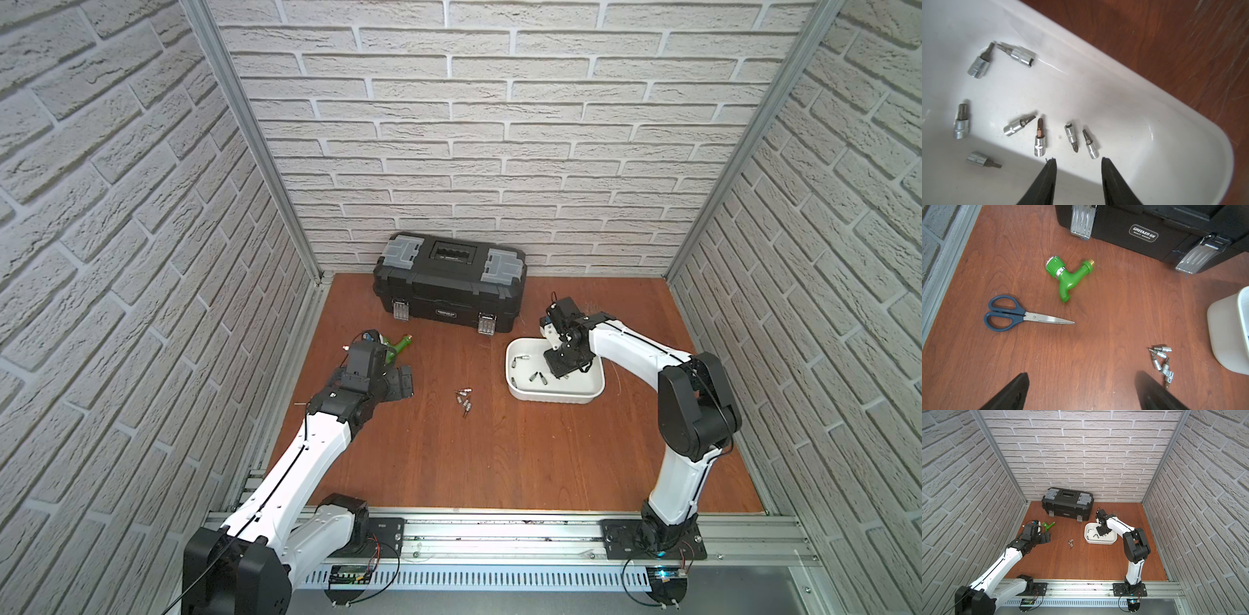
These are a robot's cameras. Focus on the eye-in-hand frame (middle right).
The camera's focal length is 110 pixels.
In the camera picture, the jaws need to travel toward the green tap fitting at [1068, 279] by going up.
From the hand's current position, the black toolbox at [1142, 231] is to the right.
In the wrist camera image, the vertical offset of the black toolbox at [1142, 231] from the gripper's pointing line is 12 cm up.
